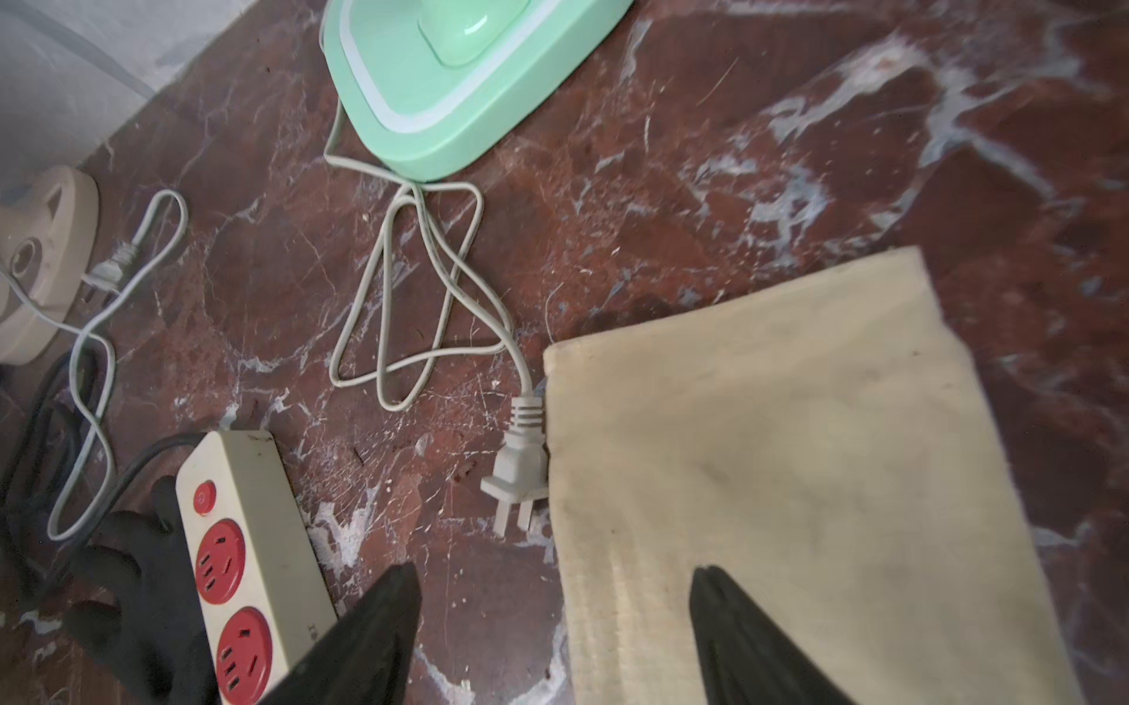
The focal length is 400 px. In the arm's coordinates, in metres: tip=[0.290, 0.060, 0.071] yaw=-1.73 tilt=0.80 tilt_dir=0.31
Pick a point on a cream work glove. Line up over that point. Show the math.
Cream work glove: pixel (795, 457)
Spot straight below the gripper: (620, 538)
Gap right in the image: about 0.058 m
Gap up in the image: about 0.028 m
Image right, in the arm's axes = (cos(yaw), sin(yaw)) = (cos(-1.73), sin(-1.73)) = (-0.159, -0.987)
Image up, in the arm's axes = (-sin(yaw), cos(yaw)) = (0.987, -0.159)
Move = gap right * image right + gap up * image up = 0.058 * (-0.159, -0.987) + 0.028 * (0.987, -0.159) = (0.018, -0.062) m
Target = tip + move = (0.290, 0.060) + (0.018, -0.062) = (0.308, -0.002) m
Distance to move = sqrt(0.018^2 + (-0.062)^2) = 0.065 m
Lined up before moving (within 0.02 m)? 0.065 >= 0.02, so no
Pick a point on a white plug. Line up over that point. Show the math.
White plug: pixel (516, 470)
Spot straight below the gripper: (620, 538)
Gap right in the image: about -0.036 m
Gap up in the image: about 0.023 m
Image right, in the arm's axes = (cos(yaw), sin(yaw)) = (cos(-1.73), sin(-1.73)) = (-0.159, -0.987)
Image up, in the arm's axes = (-sin(yaw), cos(yaw)) = (0.987, -0.159)
Move = gap right * image right + gap up * image up = -0.036 * (-0.159, -0.987) + 0.023 * (0.987, -0.159) = (0.028, 0.032) m
Target = tip + move = (0.290, 0.060) + (0.028, 0.032) = (0.318, 0.092) m
Distance to move = sqrt(0.028^2 + 0.032^2) = 0.043 m
Lined up before moving (within 0.02 m)? 0.043 >= 0.02, so no
